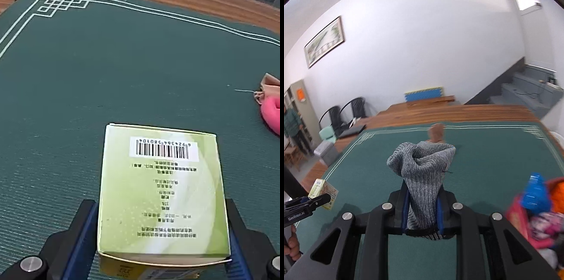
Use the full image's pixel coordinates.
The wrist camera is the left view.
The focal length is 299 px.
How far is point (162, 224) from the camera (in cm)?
9.4
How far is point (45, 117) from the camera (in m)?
0.228
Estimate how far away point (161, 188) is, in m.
0.102
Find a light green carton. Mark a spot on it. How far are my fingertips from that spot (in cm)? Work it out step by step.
Where the fingertips would meet: pixel (157, 206), depth ≈ 13.1 cm
Light green carton: pixel (163, 190), depth ≈ 10.1 cm
Ahead = object depth - fingertip depth = 10.1 - 13.1 = -3.0 cm
Right of the fingertips ≈ 0.2 cm
Down from the fingertips ≈ -1.4 cm
Straight-line distance = √(ahead² + right² + down²) = √((-3.0)² + 0.2² + (-1.4)²) = 3.3 cm
